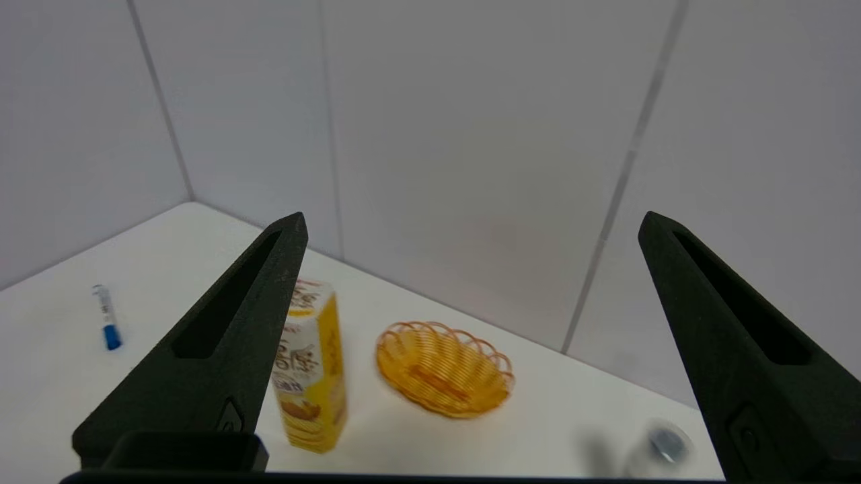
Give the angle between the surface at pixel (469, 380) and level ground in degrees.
19

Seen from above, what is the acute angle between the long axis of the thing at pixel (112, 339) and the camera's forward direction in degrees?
40

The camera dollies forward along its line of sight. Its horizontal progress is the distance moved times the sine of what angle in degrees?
53

